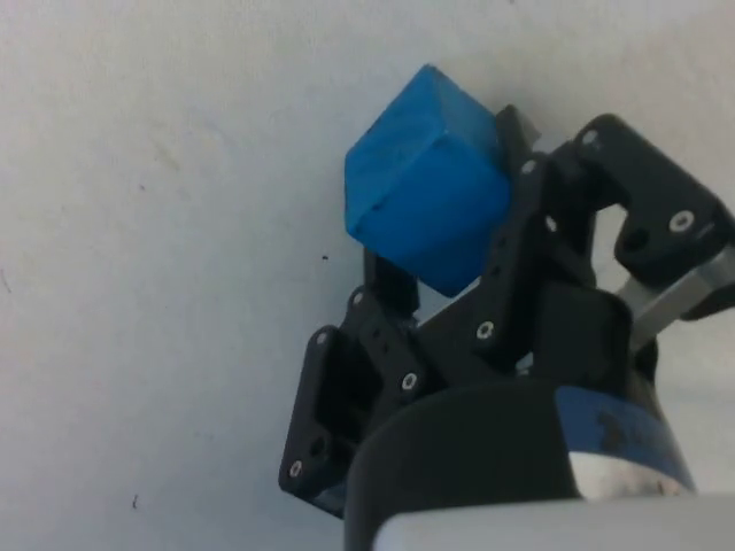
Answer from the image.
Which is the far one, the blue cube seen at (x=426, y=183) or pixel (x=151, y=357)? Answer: pixel (x=151, y=357)
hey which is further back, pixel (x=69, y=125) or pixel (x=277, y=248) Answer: pixel (x=277, y=248)
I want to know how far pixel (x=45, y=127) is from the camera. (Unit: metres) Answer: 0.256
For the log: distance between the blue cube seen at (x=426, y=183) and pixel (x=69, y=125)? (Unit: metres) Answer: 0.135
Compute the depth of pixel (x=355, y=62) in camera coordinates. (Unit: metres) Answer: 0.244
